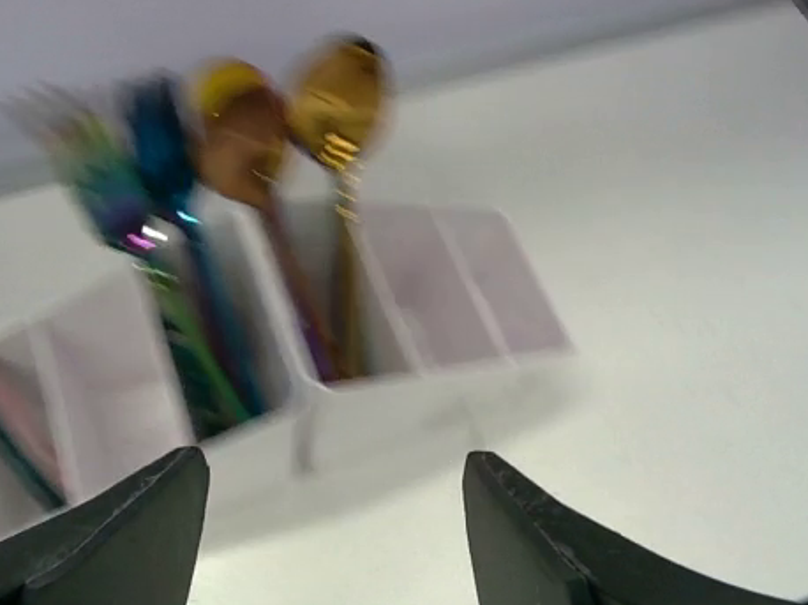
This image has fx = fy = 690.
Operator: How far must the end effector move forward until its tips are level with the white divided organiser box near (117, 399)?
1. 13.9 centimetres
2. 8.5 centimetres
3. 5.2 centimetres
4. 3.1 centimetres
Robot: 1
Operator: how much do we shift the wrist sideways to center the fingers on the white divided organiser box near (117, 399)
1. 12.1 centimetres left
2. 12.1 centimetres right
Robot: 1
